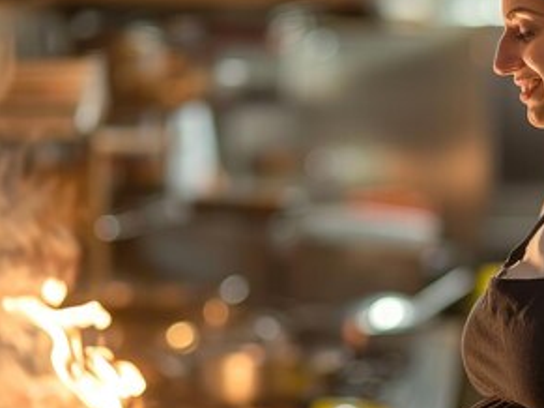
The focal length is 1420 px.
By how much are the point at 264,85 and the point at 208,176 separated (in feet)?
2.36

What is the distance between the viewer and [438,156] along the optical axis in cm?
724

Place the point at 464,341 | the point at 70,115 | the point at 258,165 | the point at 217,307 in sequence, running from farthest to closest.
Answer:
1. the point at 258,165
2. the point at 217,307
3. the point at 70,115
4. the point at 464,341

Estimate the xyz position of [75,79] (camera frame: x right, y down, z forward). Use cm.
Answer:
(-46, -29, 340)

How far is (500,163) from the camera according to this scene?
304 inches

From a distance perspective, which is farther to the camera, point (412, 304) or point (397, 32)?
point (397, 32)

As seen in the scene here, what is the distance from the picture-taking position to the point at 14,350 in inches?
112

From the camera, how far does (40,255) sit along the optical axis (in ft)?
11.1

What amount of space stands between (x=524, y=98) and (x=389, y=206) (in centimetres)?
518

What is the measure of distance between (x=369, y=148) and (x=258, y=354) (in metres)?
3.99

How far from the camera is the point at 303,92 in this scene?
7.25 metres

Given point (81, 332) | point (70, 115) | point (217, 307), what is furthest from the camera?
point (217, 307)

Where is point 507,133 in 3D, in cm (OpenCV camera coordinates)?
(128, -38, 770)

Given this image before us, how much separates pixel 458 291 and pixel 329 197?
92.8 inches

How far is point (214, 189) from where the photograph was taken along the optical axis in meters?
6.44

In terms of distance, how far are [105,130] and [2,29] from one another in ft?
2.55

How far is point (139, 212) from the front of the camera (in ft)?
16.2

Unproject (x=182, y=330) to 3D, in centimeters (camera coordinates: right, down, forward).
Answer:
(-23, 33, 369)

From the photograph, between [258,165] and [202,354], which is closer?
[202,354]

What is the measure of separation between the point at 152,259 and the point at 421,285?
3.39 feet

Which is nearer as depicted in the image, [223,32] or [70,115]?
[70,115]

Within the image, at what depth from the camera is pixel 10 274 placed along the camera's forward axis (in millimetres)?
3140

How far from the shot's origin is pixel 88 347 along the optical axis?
8.26ft
